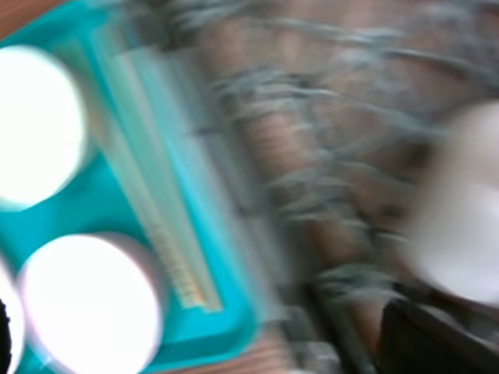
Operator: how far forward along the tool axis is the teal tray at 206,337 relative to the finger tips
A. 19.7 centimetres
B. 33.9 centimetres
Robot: A
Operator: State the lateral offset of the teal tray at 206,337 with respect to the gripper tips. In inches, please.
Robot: right 0.4 inches
